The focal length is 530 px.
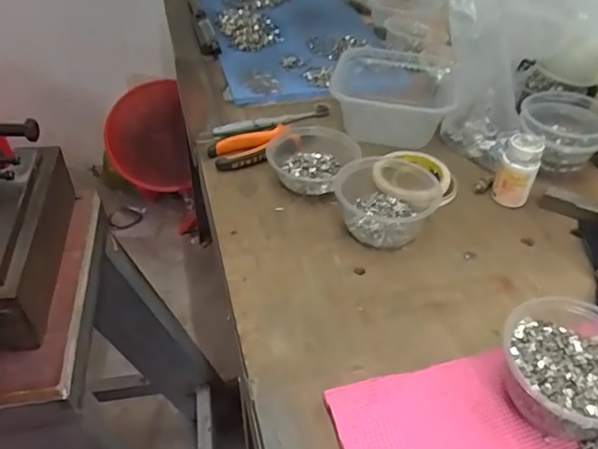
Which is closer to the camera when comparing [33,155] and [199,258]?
[33,155]

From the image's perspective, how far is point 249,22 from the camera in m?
0.996

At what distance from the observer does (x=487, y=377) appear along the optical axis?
0.447m

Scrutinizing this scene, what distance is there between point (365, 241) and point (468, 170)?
0.661 ft

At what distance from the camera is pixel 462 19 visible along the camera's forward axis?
0.681 meters

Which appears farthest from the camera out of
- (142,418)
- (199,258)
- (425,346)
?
(199,258)

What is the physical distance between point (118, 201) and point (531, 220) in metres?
1.371

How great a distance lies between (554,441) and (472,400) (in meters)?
0.067

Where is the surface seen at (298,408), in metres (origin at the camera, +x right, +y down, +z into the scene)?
(-0.001, 0.154, 0.442)

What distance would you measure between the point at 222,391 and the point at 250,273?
2.294 ft

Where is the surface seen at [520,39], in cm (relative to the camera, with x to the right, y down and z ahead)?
(28.9, -24.1, 67.3)

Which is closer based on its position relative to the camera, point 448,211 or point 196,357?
point 448,211

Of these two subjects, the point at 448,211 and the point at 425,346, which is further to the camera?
the point at 448,211

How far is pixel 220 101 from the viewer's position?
818 millimetres

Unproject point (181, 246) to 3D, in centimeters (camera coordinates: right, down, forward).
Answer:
(-34.5, 6.4, 156.5)

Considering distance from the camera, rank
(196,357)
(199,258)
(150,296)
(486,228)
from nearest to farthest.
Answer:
1. (486,228)
2. (150,296)
3. (196,357)
4. (199,258)

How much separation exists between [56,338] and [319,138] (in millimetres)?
382

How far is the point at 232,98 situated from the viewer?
0.821 metres

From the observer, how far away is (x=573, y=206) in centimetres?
62.0

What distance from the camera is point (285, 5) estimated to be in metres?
1.105

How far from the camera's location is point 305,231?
60.0cm

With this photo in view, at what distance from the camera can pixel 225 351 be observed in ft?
4.086

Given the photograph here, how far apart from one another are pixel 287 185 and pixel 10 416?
1.199 feet
